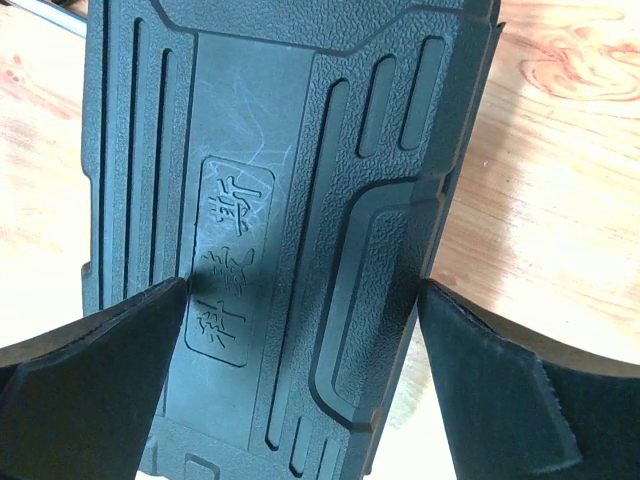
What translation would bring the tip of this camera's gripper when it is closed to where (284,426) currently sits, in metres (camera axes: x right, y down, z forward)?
(-0.006, 0.055, 0.004)

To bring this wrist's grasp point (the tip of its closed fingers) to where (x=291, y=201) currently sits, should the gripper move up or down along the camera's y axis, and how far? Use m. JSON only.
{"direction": "up", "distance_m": 0.031}

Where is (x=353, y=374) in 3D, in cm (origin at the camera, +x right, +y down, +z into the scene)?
(1.3, 4.9, 13.8)

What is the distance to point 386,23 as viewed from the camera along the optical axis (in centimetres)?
10.6

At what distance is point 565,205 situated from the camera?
166 millimetres

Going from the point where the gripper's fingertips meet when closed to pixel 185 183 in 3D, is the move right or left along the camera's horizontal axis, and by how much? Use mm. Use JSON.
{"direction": "left", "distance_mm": 41}

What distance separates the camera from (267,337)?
14.4 centimetres

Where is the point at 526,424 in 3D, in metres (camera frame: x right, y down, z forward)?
(0.040, 0.036, 0.073)

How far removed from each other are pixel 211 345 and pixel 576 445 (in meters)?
0.12

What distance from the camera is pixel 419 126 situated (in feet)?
0.36

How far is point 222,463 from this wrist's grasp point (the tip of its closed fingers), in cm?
8.7

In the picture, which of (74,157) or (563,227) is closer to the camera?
(563,227)

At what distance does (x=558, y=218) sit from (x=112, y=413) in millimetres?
179

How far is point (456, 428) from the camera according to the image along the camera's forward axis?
11.0cm

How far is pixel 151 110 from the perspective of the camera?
13.6 centimetres

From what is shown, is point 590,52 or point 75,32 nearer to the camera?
point 590,52

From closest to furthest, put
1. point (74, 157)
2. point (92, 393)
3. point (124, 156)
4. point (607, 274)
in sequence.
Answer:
1. point (92, 393)
2. point (124, 156)
3. point (607, 274)
4. point (74, 157)

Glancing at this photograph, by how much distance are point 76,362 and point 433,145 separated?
0.10 meters

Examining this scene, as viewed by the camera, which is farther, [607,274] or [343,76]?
[607,274]

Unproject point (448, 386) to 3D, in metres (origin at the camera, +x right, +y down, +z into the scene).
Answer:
(0.039, 0.045, 0.116)

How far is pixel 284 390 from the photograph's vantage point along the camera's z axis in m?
0.15

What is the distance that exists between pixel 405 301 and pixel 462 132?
0.185 ft

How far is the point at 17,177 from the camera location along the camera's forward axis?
25.3 cm

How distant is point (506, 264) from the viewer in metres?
0.18

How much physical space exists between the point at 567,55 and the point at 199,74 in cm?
14.1

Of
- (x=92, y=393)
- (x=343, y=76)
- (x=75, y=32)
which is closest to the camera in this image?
(x=92, y=393)

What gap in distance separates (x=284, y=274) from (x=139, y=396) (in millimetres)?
57
